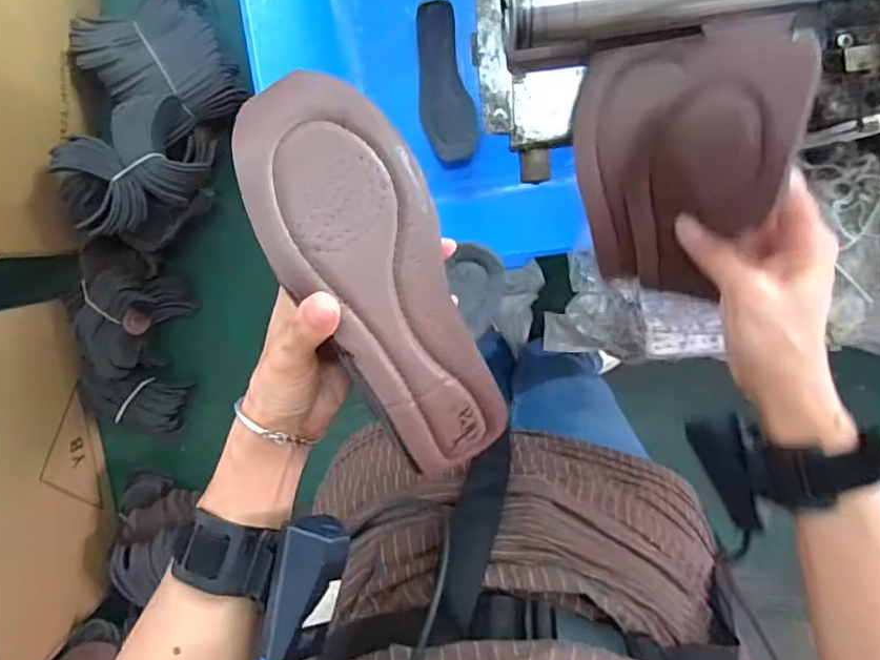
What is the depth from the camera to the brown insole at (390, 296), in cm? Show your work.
Edges: (276, 81), (468, 463)
Actual size across the view ≈ 20.6 cm
Apparent size = √((468 - 276)² + (463 - 81)²) = 428 px
Focal length ≈ 600 px
Depth = focal length · actual size / apparent size = 600 · 20.6 / 428 = 28.9 cm
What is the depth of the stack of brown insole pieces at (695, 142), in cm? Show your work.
Edges: (715, 25), (713, 301)
Actual size across the view ≈ 15.5 cm
Apparent size = √((715 - 713)² + (301 - 25)²) = 276 px
Depth = focal length · actual size / apparent size = 600 · 15.5 / 276 = 33.7 cm
